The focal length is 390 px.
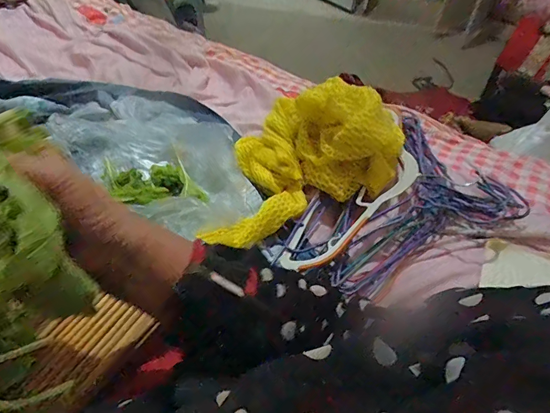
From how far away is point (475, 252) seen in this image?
50.6 cm

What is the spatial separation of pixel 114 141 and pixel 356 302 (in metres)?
0.471

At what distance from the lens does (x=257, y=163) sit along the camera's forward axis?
59.7 cm

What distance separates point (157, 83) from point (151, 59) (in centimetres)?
7.1

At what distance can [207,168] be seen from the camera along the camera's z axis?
0.599m

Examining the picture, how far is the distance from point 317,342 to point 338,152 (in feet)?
1.080

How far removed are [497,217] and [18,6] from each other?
47.33 inches

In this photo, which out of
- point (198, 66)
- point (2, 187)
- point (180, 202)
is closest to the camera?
point (2, 187)

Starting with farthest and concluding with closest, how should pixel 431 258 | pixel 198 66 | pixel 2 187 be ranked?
pixel 198 66 → pixel 431 258 → pixel 2 187

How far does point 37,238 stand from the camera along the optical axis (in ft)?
0.700

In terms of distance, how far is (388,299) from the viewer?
19.22 inches

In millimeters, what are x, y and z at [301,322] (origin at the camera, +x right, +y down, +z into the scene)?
(19, 83, 279)

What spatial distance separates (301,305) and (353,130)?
1.016ft

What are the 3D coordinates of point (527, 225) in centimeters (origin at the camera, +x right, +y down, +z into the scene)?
(34.6, 2.6, 53.6)

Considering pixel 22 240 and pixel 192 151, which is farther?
pixel 192 151

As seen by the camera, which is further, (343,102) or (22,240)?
(343,102)

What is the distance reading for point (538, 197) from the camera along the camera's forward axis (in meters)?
0.605

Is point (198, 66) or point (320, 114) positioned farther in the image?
point (198, 66)

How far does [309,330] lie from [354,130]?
325 millimetres

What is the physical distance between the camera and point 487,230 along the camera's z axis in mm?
538

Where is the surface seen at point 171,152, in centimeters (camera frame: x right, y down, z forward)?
(-16.1, -8.4, 61.2)

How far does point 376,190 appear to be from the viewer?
0.581 metres

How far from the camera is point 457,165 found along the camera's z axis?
670mm
